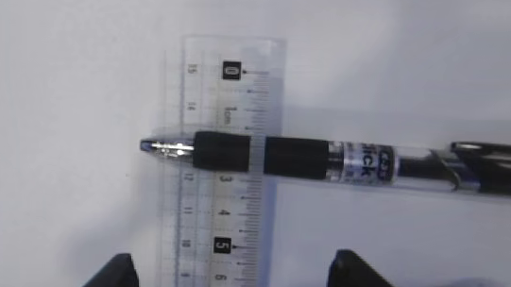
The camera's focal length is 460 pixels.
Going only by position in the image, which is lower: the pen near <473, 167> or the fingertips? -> The fingertips are lower in the image.
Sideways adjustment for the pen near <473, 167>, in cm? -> Roughly 6.9 centimeters to the right for the pen near <473, 167>.
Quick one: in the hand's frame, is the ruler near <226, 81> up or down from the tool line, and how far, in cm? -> The up/down offset of the ruler near <226, 81> from the tool axis, in the tool frame, is 4.0 centimeters up.
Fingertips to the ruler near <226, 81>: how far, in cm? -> About 5.4 centimeters from the ruler.
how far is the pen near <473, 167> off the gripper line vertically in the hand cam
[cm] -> 1.9 centimeters up in the wrist view.
